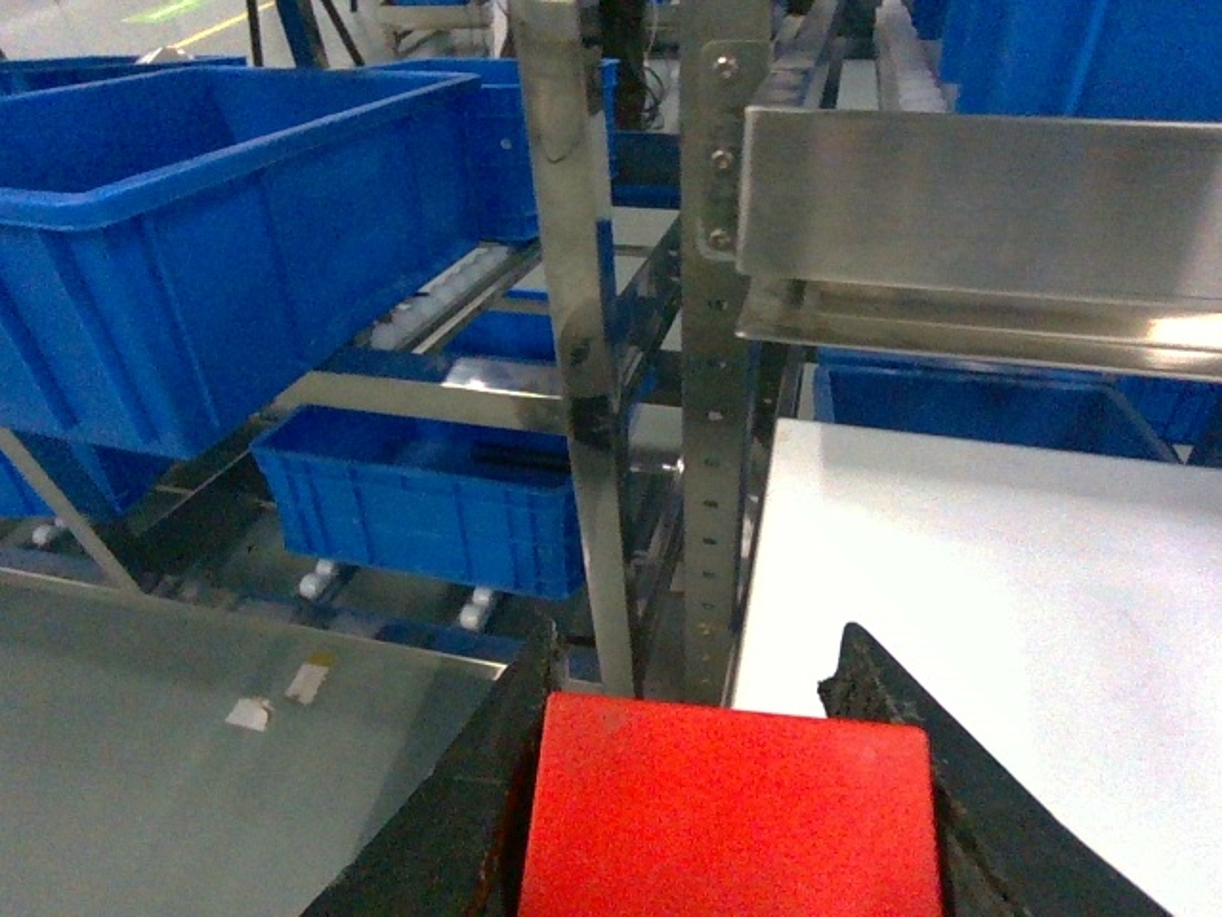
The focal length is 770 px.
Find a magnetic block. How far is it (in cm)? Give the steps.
Pixel: (726, 812)
Edges: (533, 805), (932, 805)
Apparent size = 932 − 533 = 399 px
Real size ≈ 3.6 cm
Distance = focal length × real size ÷ apparent size = 770 × 3.6 ÷ 399 = 6.9 cm
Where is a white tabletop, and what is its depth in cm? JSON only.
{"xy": [974, 575], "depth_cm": 37.9}
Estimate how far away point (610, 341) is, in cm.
53.9
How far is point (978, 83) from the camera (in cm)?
31.2
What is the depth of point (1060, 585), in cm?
37.3
